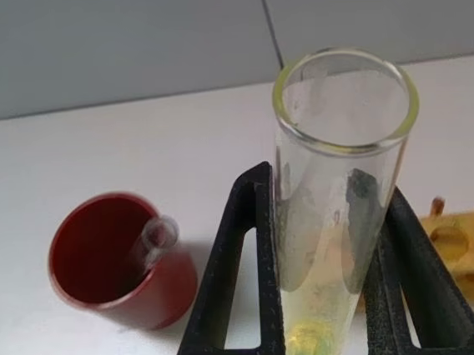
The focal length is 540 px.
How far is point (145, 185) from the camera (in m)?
0.484
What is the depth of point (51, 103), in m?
0.530
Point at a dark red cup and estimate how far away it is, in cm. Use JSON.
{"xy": [95, 237], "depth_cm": 39.6}
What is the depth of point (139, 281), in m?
0.454
